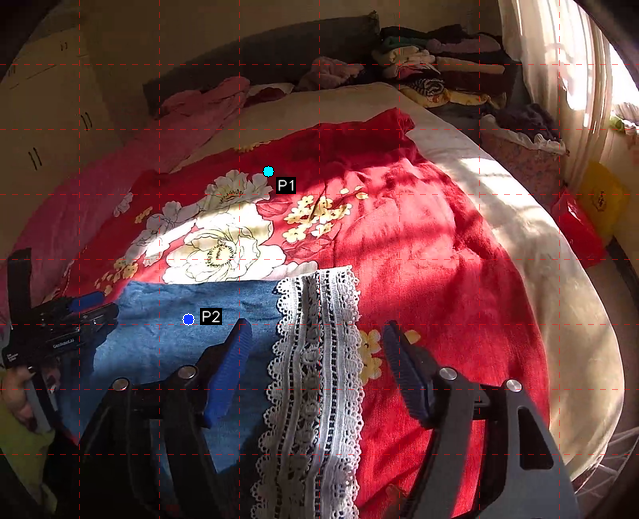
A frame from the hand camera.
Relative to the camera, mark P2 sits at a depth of 8.4 inches.
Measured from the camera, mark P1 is 16.9 inches away.
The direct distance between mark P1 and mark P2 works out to 12.4 inches.
